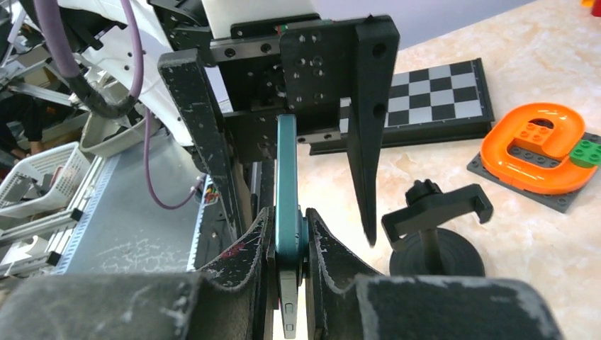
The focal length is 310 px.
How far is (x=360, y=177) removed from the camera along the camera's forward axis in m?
0.182

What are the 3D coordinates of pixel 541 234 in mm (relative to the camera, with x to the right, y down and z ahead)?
(297, 77, 374)

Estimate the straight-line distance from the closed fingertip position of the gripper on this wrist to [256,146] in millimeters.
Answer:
84

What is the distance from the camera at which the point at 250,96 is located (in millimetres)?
196

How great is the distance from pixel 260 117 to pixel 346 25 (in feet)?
0.253

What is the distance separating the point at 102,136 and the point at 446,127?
3.325 feet

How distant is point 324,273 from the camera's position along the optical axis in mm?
74

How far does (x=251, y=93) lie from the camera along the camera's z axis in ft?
0.640

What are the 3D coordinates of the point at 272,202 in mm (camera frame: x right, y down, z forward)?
(-54, 58, 583)

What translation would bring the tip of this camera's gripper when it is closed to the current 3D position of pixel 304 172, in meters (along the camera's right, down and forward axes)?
(0.011, -0.020, 0.441)

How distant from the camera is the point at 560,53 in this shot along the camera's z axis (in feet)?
1.731

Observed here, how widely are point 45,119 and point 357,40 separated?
374.8cm

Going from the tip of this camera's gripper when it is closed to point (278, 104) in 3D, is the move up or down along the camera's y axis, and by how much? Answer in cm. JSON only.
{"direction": "up", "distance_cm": 6.4}

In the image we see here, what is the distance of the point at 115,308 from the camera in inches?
1.24

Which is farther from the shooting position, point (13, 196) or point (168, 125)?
point (13, 196)

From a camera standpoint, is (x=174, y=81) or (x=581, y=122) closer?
(x=174, y=81)

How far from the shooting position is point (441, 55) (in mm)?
642

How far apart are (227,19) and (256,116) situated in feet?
0.194

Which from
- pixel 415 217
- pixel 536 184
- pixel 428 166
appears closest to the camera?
pixel 415 217

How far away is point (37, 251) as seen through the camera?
74.3 cm

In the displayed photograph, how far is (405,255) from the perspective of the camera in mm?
410

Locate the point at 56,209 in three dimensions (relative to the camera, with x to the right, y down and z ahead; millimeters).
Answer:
(-837, 127, 1036)

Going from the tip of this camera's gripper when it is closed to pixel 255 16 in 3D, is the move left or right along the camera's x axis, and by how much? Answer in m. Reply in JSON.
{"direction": "left", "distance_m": 0.020}

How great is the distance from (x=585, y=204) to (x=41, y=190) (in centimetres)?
150.3

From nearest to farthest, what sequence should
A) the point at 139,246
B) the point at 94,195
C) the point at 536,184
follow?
the point at 536,184 < the point at 139,246 < the point at 94,195

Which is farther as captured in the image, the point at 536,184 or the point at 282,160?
the point at 536,184

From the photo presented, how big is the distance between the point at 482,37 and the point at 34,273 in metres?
1.130
